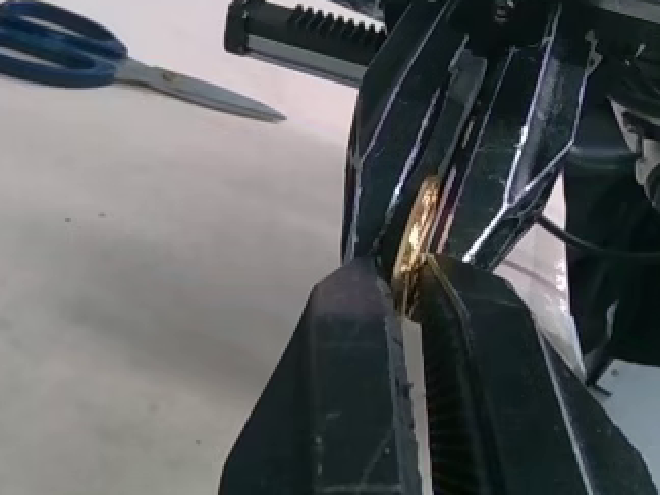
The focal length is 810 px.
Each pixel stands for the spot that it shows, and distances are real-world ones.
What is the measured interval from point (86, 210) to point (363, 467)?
30.6 centimetres

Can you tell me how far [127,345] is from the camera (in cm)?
29.5

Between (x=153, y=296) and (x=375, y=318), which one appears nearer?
(x=375, y=318)

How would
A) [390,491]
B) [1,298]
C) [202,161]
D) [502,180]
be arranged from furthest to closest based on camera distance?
[202,161] > [1,298] > [502,180] > [390,491]

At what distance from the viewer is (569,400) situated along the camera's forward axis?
6.9cm

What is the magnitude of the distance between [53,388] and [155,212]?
4.39 inches

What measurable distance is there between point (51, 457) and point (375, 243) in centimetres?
18.1

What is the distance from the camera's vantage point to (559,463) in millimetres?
63

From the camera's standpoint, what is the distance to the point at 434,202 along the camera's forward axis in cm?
11.5

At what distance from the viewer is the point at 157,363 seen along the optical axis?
0.293 m

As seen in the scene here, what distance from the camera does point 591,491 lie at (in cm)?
6.2

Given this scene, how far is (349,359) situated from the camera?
72 mm

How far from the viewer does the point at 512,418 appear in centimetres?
6.6

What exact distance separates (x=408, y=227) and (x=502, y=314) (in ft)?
0.106

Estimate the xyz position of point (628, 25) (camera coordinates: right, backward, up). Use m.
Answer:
(0.052, -0.140, 0.039)

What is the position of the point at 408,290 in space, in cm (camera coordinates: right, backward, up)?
(1.0, -10.4, -0.5)

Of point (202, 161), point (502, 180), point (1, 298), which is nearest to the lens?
point (502, 180)

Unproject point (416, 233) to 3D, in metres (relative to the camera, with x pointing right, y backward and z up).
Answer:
(0.012, -0.109, 0.002)

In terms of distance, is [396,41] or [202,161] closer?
[396,41]

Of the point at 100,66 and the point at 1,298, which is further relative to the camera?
the point at 100,66

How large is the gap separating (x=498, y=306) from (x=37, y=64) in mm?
384

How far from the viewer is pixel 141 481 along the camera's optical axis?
0.254 m

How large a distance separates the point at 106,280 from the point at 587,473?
27.7 centimetres
